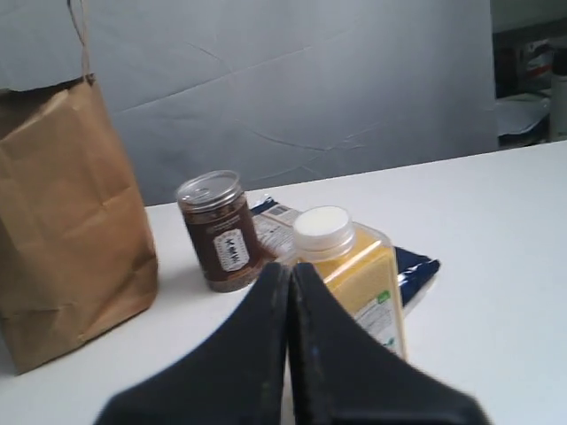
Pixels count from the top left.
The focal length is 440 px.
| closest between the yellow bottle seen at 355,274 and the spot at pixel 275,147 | The yellow bottle seen at 355,274 |
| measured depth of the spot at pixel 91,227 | 45.7 cm |
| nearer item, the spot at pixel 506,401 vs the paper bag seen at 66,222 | The spot at pixel 506,401 |
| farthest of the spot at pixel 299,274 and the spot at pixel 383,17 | The spot at pixel 383,17 |
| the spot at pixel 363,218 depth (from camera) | 57.7 cm |
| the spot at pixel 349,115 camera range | 83.9 cm |
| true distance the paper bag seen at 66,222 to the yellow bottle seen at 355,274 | 30.3 cm |
